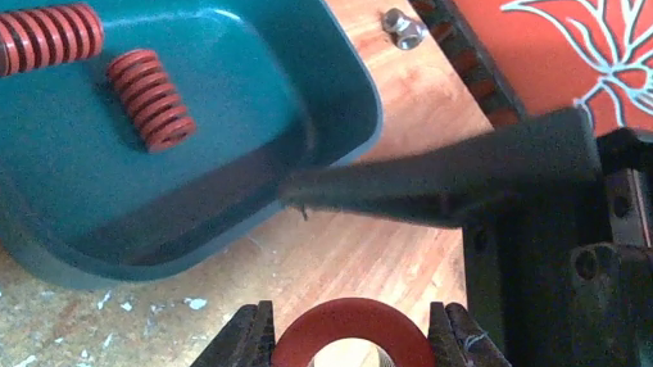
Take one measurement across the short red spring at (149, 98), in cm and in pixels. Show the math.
True size: about 2.8 cm
Endpoints: (127, 111), (173, 86)
Apparent size = sqrt((173 - 127)^2 + (111 - 86)^2) = 52 px
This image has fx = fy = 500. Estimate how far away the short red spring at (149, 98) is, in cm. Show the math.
Depth = focal length * true size / apparent size = 500 * 2.8 / 52 = 26.9 cm
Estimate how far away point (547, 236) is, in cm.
14.3
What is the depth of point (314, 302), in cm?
32.4
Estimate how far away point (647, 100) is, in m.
0.612
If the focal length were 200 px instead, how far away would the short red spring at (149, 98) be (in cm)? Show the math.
Depth = focal length * true size / apparent size = 200 * 2.8 / 52 = 10.8 cm
